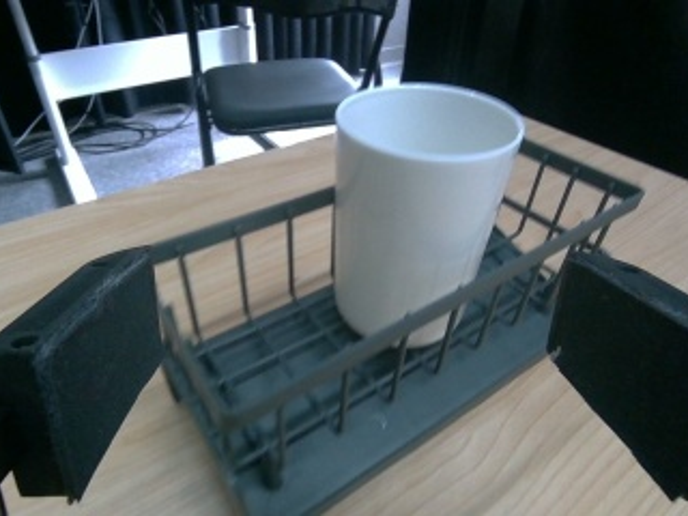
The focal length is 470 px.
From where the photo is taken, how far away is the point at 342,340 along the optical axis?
23.5 cm

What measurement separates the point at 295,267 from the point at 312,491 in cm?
17.1

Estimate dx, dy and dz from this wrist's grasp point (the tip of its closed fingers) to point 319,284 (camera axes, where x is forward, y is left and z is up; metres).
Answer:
(0.214, 0.020, -0.011)

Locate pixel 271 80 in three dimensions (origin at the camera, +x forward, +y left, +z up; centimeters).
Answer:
(114.2, 18.0, 43.8)

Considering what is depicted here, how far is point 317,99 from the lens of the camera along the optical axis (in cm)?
105.0

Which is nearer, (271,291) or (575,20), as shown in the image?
(271,291)

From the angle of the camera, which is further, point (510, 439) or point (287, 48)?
point (287, 48)

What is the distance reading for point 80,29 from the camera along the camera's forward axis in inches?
65.65

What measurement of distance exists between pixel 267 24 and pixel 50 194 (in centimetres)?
114.9

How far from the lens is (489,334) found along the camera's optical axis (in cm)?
27.3

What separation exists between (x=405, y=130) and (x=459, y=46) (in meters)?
1.313

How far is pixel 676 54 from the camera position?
3.649ft

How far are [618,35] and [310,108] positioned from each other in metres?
0.805

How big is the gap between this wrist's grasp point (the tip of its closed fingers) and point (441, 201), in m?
0.069

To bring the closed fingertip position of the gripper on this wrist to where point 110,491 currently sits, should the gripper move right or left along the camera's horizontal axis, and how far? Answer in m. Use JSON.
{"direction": "left", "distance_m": 0.111}

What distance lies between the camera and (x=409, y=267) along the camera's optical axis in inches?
7.52

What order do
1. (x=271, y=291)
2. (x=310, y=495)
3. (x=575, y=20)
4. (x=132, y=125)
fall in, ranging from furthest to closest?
(x=132, y=125), (x=575, y=20), (x=271, y=291), (x=310, y=495)

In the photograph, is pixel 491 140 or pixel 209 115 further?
pixel 209 115

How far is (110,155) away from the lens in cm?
175.6

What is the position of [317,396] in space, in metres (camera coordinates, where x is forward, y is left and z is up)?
(0.224, 0.013, -0.067)

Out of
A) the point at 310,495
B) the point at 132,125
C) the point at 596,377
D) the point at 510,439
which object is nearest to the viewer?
the point at 596,377

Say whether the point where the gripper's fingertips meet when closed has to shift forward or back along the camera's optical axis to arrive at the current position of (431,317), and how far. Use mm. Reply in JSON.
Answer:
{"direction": "forward", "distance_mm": 58}

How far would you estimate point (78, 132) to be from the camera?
187.9 cm

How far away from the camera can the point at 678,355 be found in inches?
2.81

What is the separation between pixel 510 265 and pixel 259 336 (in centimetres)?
12.4

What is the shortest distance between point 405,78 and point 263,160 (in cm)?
113.0

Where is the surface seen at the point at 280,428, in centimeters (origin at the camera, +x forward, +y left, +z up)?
(15.6, 2.2, -5.8)
